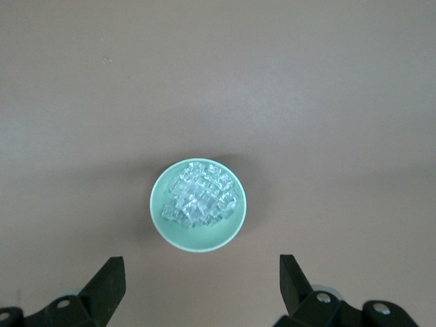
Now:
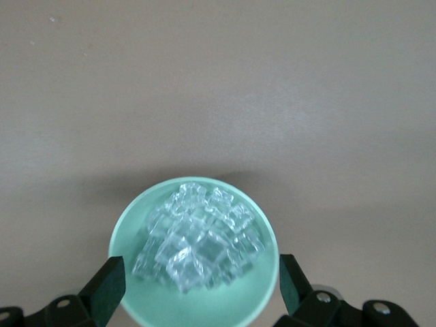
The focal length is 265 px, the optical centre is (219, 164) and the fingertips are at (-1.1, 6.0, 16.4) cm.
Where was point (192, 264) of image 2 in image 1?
[197, 208]
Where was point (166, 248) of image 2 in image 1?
[182, 201]
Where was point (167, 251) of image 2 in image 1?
[182, 202]
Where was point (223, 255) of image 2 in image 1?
[215, 204]
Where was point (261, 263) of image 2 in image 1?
[238, 210]
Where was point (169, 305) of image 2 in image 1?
[184, 234]
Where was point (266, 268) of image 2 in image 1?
[240, 211]
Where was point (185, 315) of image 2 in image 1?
[193, 238]
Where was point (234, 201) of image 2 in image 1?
[221, 172]
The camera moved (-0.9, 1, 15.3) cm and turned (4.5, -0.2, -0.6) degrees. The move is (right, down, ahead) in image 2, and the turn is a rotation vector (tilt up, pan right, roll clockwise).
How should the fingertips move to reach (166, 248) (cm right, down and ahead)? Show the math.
Same point in image 1: (182, 201)
Lens distortion: small
With the camera's turn undone = (182, 201) rotated by (-4.5, 0.2, 0.6) degrees = (182, 222)
Disparity in y = 222 - 248 = -26 px
Pixels from centre = 222 - 164 = 58 px
Depth = (focal length × move down - pixels from centre × move ahead) / disparity = (265 × 1 - 58 × 15.3) / (-26) = (265 - 887.4) / (-26) = -622.4 / (-26) = 23.9 cm
Right of the camera = (x - centre x) × depth / focal length = (166 - 219) × 23.9 / 265 = -4.8 cm
Down from the camera = (y - centre y) × depth / focal length = (248 - 164) × 23.9 / 265 = 7.6 cm
From the fingertips = (right, down, depth) - fingertips = (-4.8, 7.6, 23.9) - (-1.1, 6.0, 16.4) = (-3.7, 1.6, 7.5) cm
Would closing now pinch that exact spot? no
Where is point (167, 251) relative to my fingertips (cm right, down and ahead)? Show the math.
Same point in image 1: (182, 202)
Lens distortion: small
With the camera's turn undone = (182, 202) rotated by (-4.5, 0.2, 0.6) degrees = (182, 223)
Disparity in y = 223 - 251 = -28 px
Pixels from centre = 223 - 164 = 59 px
Depth = (focal length × move down - pixels from centre × move ahead) / disparity = (265 × 1 - 59 × 15.3) / (-28) = (265 - 902.7) / (-28) = -637.7 / (-28) = 22.8 cm
Right of the camera = (x - centre x) × depth / focal length = (167 - 219) × 22.8 / 265 = -4.5 cm
Down from the camera = (y - centre y) × depth / focal length = (251 - 164) × 22.8 / 265 = 7.5 cm
From the fingertips = (right, down, depth) - fingertips = (-4.5, 7.5, 22.8) - (-1.1, 6.0, 16.4) = (-3.4, 1.5, 6.4) cm
Would closing now pinch that exact spot? no
